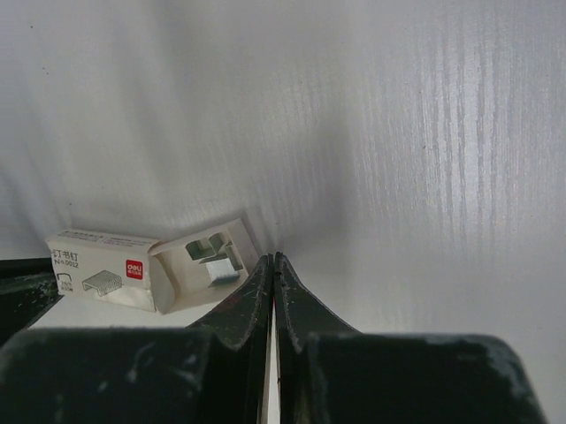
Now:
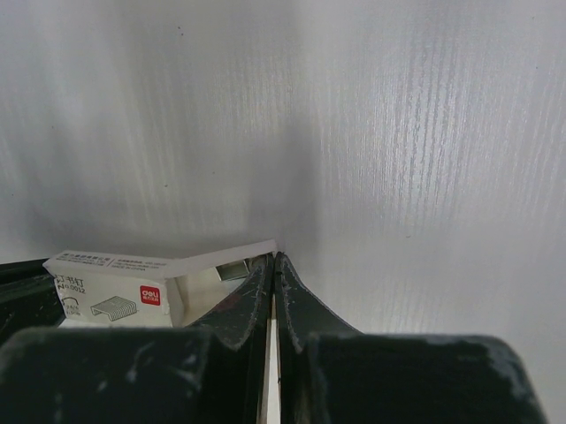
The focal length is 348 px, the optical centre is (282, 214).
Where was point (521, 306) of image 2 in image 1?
[403, 273]
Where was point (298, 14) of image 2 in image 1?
[124, 29]
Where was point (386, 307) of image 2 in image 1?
hidden
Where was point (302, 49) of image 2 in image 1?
[135, 59]
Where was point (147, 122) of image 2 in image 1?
[39, 144]
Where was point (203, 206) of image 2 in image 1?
[99, 210]
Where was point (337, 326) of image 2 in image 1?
on the gripper
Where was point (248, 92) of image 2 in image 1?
[105, 105]
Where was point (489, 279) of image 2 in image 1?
[363, 249]
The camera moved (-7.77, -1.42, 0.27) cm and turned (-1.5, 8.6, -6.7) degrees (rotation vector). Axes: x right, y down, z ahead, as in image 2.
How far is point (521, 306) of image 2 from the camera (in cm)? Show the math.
Match in image 1: (403, 273)
Lens distortion: small
With the camera's turn undone = (403, 273) rotated by (1.5, -8.6, 6.7) degrees = (340, 272)
Shift in x = 340 - 521 = -181 px
Pixels from centre = 340 - 282 = 58 px
Depth = (focal length * move right - pixels from centre * move ahead) / shift = (348 * (-7.77) - 58 * 0.27) / (-181) = (-2703.96 - 15.66) / (-181) = -2719.62 / (-181) = 15.0 cm
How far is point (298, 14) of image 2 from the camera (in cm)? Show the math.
Match in image 1: (124, 29)
Lens distortion: small
With the camera's turn undone = (124, 29) rotated by (1.5, -8.6, 6.7) degrees = (79, -21)
Shift in x = 79 - 298 = -219 px
Pixels from centre = 79 - 282 = -203 px
Depth = (focal length * move right - pixels from centre * move ahead) / shift = (348 * (-7.77) - (-203) * 0.27) / (-219) = (-2703.96 - (-54.81)) / (-219) = -2649.15 / (-219) = 12.1 cm
